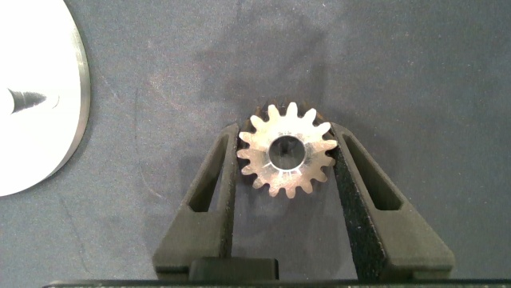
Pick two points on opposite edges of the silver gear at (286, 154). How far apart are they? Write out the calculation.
Actual size ≈ 3.8 cm
Opposite edges: (283, 187), (291, 102)
Size in the image = √((291 - 283)² + (187 - 102)²) = 85 px
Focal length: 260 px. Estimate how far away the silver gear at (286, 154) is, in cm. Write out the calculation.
Distance from the camera = focal length · actual size / size in the image = 260 · 3.8 / 85 = 11.6 cm
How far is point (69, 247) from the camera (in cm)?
15.5
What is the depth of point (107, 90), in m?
0.126
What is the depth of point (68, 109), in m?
0.122
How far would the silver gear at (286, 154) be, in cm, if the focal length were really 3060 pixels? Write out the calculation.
Distance from the camera = focal length · actual size / size in the image = 3060 · 3.8 / 85 = 136.8 cm
